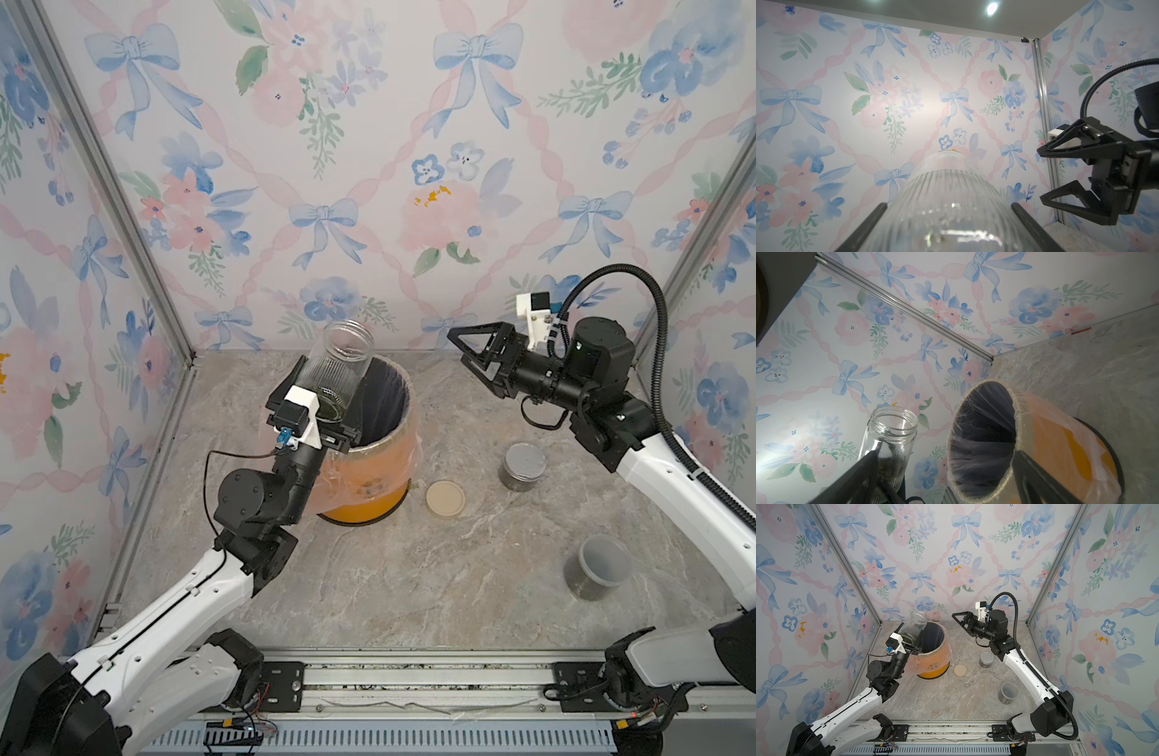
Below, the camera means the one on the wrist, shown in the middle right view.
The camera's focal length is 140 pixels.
<question>From the end effector's own viewpoint, up or down to point at the tea leaves @ (889, 466)? Answer in a sentence.</question>
<answer>Move down in the image.</answer>
<question>Sideways adjustment for the tea leaves @ (889, 466)? Answer in a sentence.</question>
<answer>My estimate is 85 mm left.</answer>
<question>How far forward must the end effector still travel before its fingertips draw even with the tea leaves @ (889, 466)? Answer in a sentence.</question>
<answer>I'd say 63 mm.</answer>
